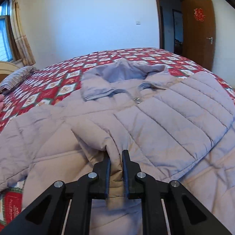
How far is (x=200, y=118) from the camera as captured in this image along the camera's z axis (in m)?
0.14

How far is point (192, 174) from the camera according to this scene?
10.1cm

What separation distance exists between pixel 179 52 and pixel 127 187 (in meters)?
4.58

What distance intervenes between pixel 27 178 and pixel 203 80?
454 millimetres

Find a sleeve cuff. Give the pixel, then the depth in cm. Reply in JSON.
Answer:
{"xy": [95, 137], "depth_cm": 11.5}

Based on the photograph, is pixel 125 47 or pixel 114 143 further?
pixel 125 47

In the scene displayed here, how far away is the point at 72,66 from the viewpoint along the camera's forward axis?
2.300ft

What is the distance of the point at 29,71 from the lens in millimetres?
962

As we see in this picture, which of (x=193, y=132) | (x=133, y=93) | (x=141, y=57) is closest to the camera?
(x=193, y=132)

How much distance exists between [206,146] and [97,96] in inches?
9.85

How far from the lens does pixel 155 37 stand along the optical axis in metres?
1.75

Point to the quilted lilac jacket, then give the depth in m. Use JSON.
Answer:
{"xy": [150, 126], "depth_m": 0.160}

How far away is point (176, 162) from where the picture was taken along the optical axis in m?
0.11

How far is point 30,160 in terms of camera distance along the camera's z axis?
6.32 inches

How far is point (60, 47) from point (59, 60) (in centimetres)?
26.9

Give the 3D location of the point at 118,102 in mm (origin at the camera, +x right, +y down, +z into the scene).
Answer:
(2, -33, 253)

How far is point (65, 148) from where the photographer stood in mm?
154

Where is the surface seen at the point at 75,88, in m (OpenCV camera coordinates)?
(-0.166, -0.118, 0.413)

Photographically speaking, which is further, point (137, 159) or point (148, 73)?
point (148, 73)
